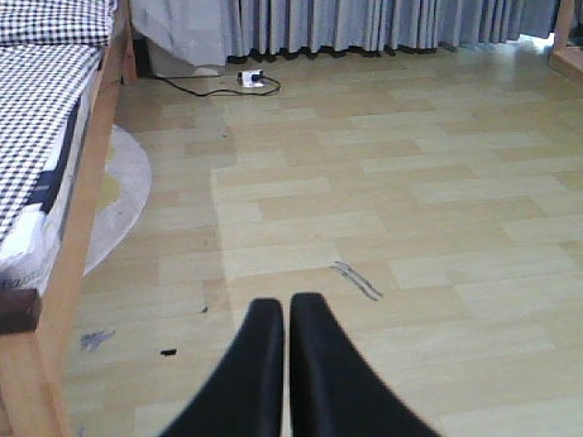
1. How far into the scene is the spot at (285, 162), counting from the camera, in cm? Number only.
218.4
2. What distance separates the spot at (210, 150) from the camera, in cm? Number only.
225.6
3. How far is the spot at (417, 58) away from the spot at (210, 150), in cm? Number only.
140.0
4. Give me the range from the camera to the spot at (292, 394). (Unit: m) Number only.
0.113
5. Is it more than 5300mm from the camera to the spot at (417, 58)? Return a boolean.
False
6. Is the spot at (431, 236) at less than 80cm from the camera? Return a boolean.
False
